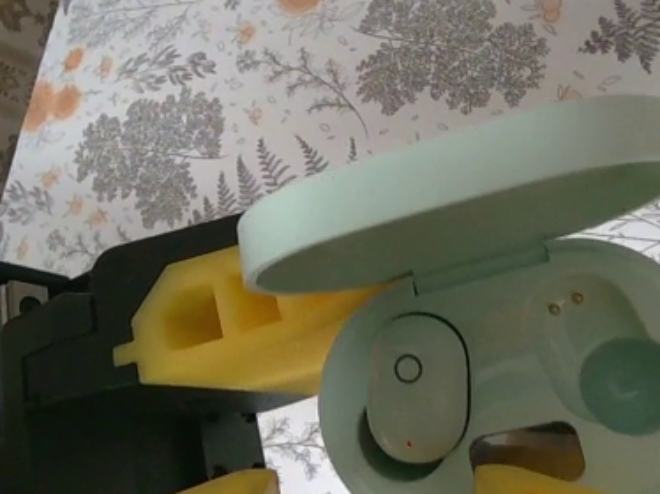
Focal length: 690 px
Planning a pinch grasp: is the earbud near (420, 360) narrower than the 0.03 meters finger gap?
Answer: Yep
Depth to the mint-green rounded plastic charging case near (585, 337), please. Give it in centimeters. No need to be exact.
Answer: About 10 centimeters from the camera.
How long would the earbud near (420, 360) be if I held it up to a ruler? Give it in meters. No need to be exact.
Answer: It comes to about 0.02 meters.
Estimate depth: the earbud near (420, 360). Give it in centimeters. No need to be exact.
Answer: It's 10 centimeters away.
